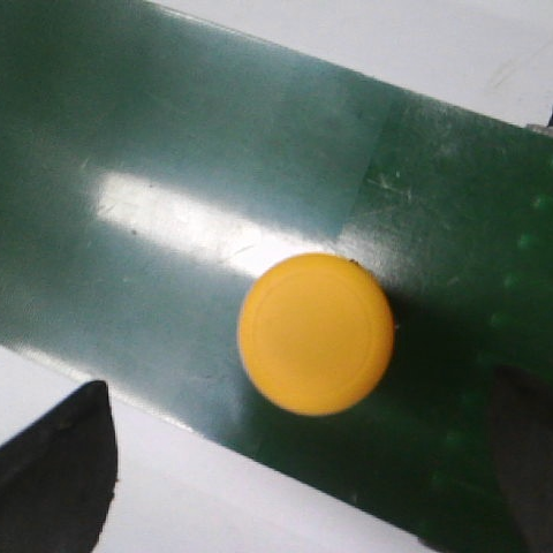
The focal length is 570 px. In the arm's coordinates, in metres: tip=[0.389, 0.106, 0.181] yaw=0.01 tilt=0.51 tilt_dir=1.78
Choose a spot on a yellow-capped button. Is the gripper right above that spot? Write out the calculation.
Yellow-capped button: at (316, 323)
Spot straight below the gripper: (320, 406)
Error right in the picture ≈ 0.000 m
Error up in the picture ≈ 0.020 m
Picture right, in the arm's axes = (cos(yaw), sin(yaw)) = (cos(0.01), sin(0.01)) = (1.000, 0.010)
Picture up, in the arm's axes = (-sin(yaw), cos(yaw)) = (-0.010, 1.000)
Move = error right × picture right + error up × picture up = 0.000 × (1.000, 0.010) + 0.020 × (-0.010, 1.000) = (0.000, 0.020) m
New position = tip + move = (0.389, 0.106) + (0.000, 0.020) = (0.389, 0.126) m
Length of the move = √(0.000² + 0.020²) = 0.02000 m
Lined up (within 0.02 m)? 0.02000 ≥ 0.02, so no
